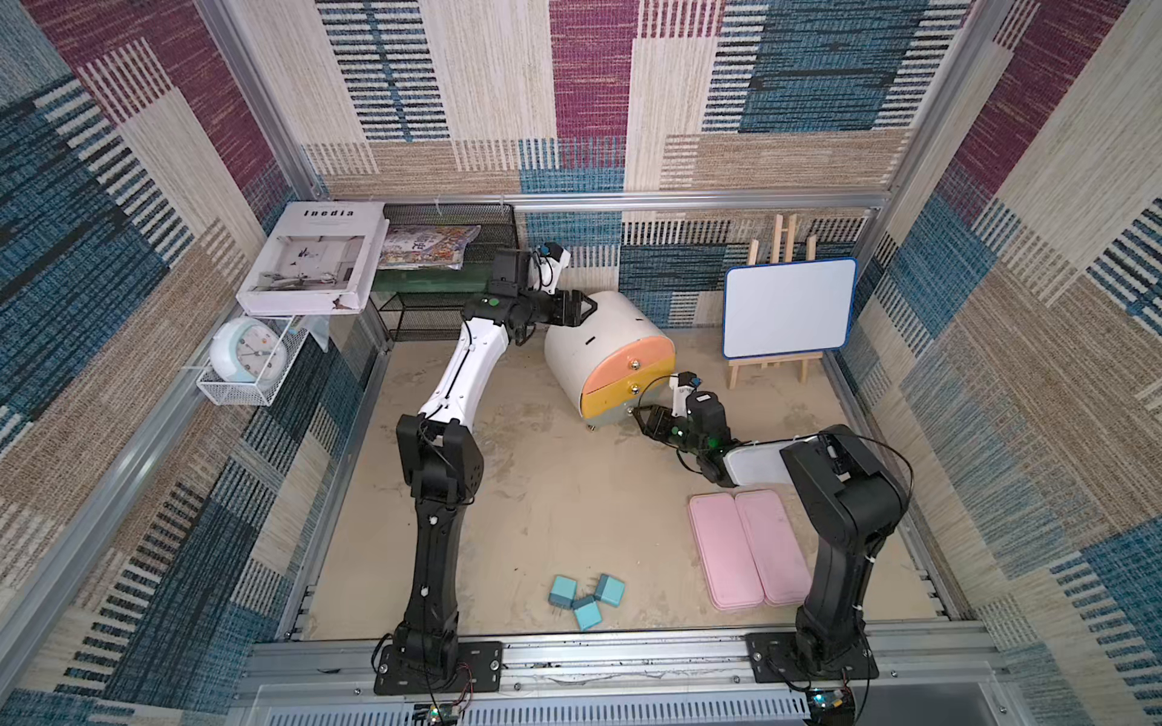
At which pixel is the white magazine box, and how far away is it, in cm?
(327, 253), 77.3 cm
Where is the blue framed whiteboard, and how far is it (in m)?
(800, 305), 1.024 m
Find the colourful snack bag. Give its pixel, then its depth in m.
(405, 246), 0.857 m
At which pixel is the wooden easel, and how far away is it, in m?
(790, 221), 0.967 m
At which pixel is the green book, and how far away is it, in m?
(413, 281), 0.952 m
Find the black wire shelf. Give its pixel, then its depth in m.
(410, 316), 1.205 m
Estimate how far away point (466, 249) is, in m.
0.857
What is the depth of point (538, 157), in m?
0.902
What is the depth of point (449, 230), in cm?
95.0
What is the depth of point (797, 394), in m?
1.112
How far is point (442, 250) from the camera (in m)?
0.845
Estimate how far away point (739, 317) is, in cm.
104.3
